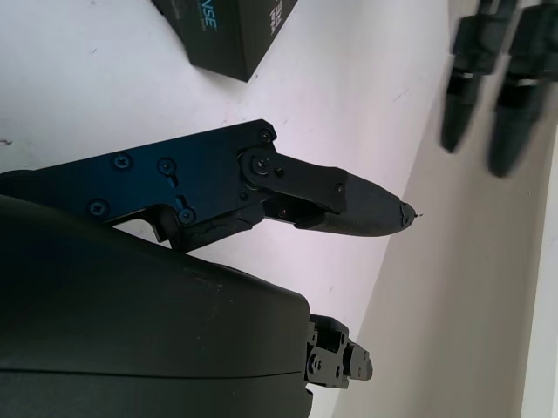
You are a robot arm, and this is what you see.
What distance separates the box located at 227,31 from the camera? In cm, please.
18.7 centimetres
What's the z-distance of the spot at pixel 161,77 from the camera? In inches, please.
8.0 inches
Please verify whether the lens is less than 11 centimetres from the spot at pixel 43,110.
no
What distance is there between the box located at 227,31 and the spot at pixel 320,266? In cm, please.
33.5 centimetres
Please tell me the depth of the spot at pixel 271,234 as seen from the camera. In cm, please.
34.3 centimetres
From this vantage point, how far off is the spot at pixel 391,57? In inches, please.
21.5 inches
